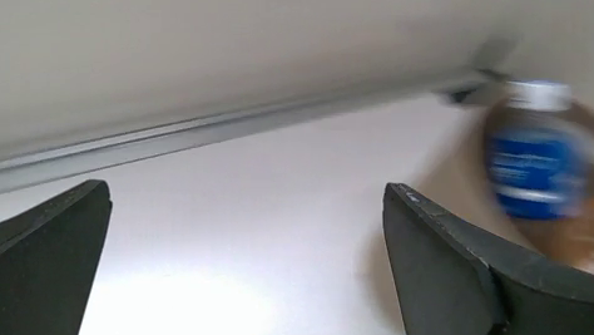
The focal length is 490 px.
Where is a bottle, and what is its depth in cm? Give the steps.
Pixel: (536, 163)
Edge pixels: (536, 82), (536, 218)
Size in pixels = 218 - 82 = 136 px
Physical size ≈ 11.3 cm
Distance from the camera = focal length * physical size / size in pixels = 490 * 11.3 / 136 = 40.7 cm
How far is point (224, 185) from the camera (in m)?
0.590
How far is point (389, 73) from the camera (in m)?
0.755
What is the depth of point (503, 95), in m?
0.417
